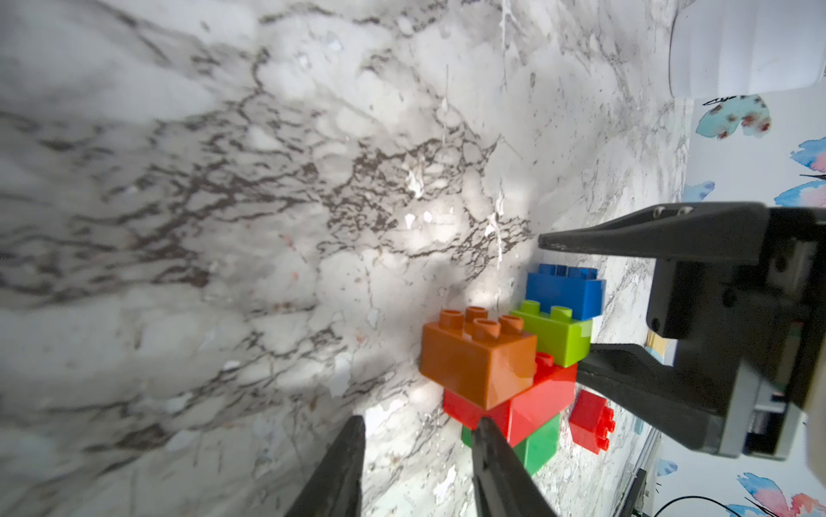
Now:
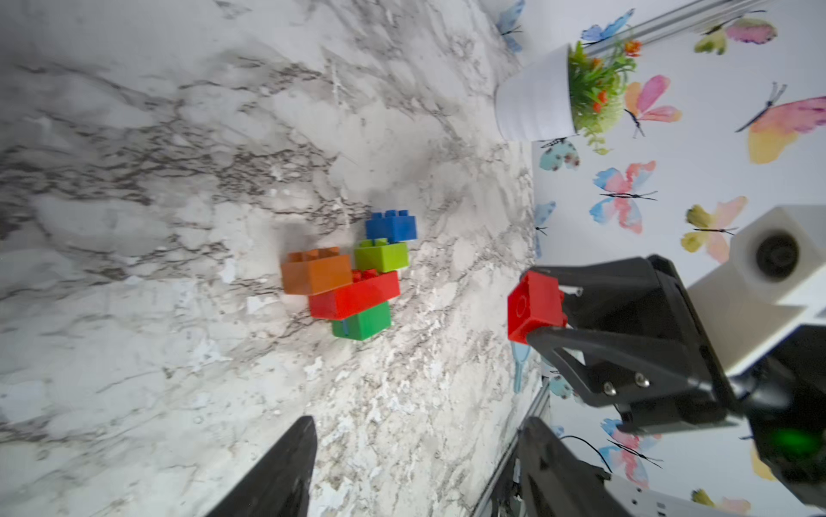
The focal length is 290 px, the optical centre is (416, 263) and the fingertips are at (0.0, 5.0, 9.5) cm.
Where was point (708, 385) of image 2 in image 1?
out of view
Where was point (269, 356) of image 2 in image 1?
[391, 490]
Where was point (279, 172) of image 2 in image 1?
[419, 183]
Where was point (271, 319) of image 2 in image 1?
[397, 434]
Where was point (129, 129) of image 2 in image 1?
[162, 124]
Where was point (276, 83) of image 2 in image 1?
[423, 10]
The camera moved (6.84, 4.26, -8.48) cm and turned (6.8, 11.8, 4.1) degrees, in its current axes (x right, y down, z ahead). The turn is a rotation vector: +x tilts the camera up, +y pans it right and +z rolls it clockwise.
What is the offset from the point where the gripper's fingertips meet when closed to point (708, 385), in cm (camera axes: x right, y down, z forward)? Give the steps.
Match in image 1: out of view, so can't triangulate
Depth ≈ 13.6 cm
Right of the camera ≈ 13.8 cm
Down from the camera ≈ 5.3 cm
Offset = (right, down, depth) - fingertips = (13.8, 5.3, 13.6) - (0.0, 5.0, 9.5) = (13.8, 0.3, 4.1) cm
Between the fingers? no
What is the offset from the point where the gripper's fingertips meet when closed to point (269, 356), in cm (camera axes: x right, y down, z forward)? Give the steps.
Match in image 1: (391, 490)
Lens distortion: small
Without the rotation = (391, 490) rotated by (-6.8, -11.8, -4.1) degrees = (343, 565)
Shift in y = 565 - 356 = 209 px
Pixels from centre = 565 - 263 = 302 px
Depth = (focal length × move down - pixels from centre × move ahead) / shift = (290 × 4.26 - 302 × (-8.48)) / 209 = (1235.4 - (-2560.96)) / 209 = 3796.36 / 209 = 18.2 cm
Right of the camera ≈ -9.3 cm
Down from the camera ≈ 5.4 cm
Offset = (right, down, depth) - fingertips = (-9.3, 5.4, 18.2) - (0.0, 5.0, 9.5) = (-9.3, 0.4, 8.7) cm
Between the fingers? no
